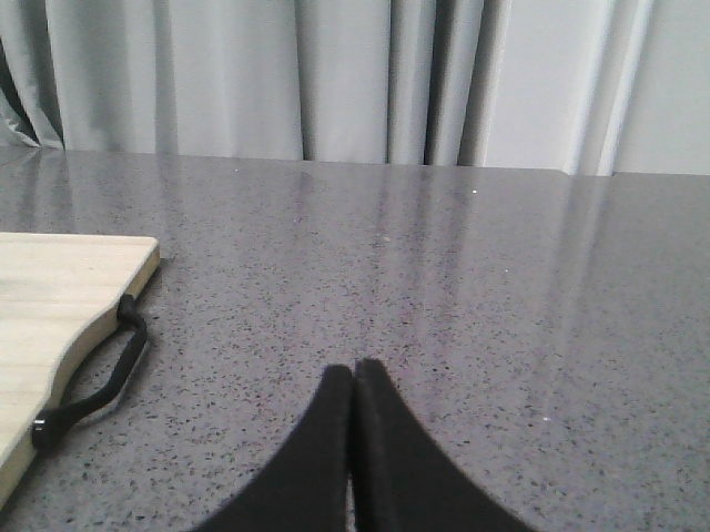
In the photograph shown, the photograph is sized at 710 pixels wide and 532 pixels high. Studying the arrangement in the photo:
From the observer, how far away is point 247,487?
0.234ft

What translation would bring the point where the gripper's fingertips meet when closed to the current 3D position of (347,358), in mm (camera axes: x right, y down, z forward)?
(-7, 25, 175)

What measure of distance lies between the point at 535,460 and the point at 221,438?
0.133m

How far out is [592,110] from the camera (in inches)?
27.73

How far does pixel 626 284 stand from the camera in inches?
16.08

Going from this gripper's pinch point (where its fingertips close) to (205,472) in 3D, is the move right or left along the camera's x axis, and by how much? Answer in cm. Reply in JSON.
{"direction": "left", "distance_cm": 6.0}

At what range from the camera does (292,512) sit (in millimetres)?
65

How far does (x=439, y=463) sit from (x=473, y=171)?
0.662 m

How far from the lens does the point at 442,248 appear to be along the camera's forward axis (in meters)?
0.452

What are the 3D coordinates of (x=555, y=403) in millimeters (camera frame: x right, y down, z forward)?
(96, 74, 268)

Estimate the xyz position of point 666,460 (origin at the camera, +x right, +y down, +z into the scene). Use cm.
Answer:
(13.3, 8.9, 23.6)

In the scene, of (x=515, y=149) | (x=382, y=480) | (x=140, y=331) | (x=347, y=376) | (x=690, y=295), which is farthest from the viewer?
(x=515, y=149)

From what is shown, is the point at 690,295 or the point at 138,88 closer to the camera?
the point at 690,295

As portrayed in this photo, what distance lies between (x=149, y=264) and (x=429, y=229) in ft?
0.807

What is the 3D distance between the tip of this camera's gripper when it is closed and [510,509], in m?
0.124

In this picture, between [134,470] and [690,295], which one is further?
[690,295]

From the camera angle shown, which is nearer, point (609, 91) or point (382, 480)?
point (382, 480)

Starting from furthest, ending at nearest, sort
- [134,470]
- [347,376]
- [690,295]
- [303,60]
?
[303,60], [690,295], [134,470], [347,376]

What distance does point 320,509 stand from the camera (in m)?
0.066

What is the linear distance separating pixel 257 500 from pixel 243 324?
10.09 inches

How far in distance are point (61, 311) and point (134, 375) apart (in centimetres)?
5.6

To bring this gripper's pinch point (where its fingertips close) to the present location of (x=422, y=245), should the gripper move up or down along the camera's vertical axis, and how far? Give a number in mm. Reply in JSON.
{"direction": "up", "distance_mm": 39}

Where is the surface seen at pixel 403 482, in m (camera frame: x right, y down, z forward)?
(0.006, 0.030, 0.072)

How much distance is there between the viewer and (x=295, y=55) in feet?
2.192

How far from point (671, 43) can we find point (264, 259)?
60.5 centimetres

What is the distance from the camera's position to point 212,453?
222 mm

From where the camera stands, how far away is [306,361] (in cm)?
28.8
